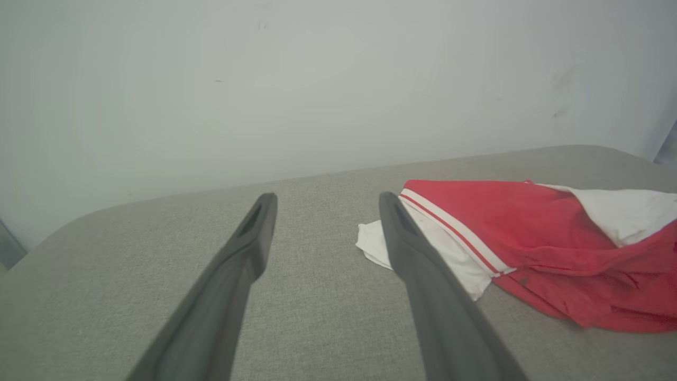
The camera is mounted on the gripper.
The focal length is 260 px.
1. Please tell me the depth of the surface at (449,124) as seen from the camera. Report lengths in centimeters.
64.4 centimeters
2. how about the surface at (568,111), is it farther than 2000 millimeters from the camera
No
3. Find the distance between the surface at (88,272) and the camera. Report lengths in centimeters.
29.0 centimeters
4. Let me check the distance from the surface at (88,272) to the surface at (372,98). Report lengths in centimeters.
55.4 centimeters
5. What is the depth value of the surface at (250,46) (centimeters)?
49.5 centimeters
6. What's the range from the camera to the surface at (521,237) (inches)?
8.9 inches
